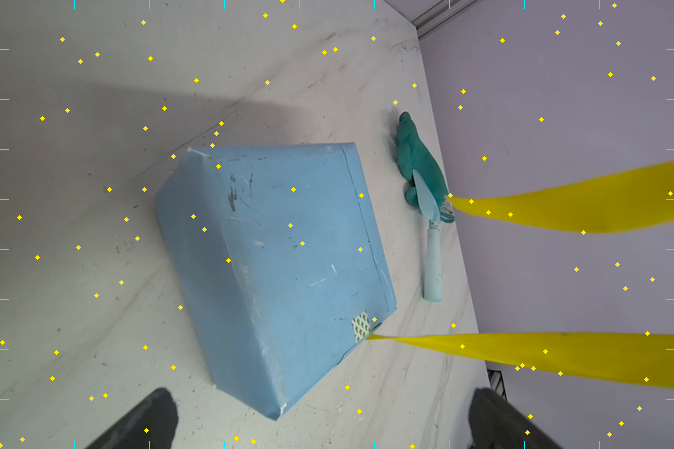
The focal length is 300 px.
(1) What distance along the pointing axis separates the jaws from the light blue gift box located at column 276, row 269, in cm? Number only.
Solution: 7.6
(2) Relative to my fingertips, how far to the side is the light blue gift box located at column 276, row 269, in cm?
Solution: 2.8 to the left
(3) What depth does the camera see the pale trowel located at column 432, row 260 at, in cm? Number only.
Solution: 45.1
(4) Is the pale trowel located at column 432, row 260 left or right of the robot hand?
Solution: right
